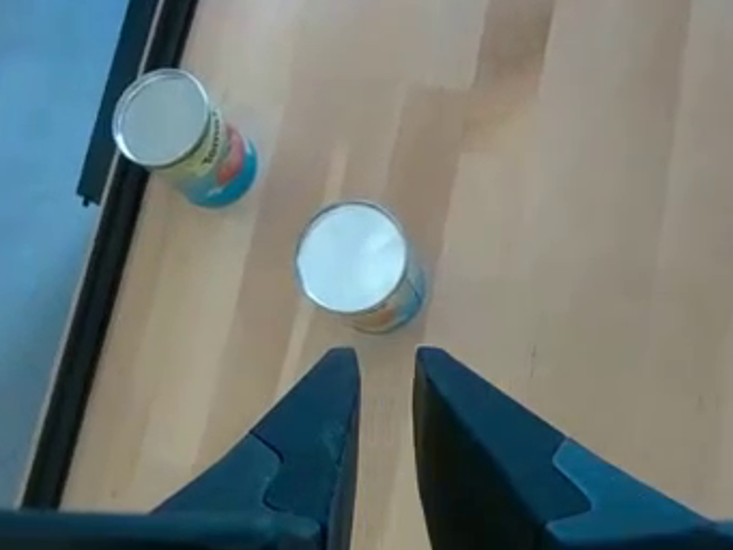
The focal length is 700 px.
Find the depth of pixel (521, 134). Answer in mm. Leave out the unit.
505
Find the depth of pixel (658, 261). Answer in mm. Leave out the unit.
471
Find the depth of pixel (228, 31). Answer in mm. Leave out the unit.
568
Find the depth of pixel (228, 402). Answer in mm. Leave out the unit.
504
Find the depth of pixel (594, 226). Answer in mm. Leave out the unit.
483
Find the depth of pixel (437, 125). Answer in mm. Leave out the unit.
518
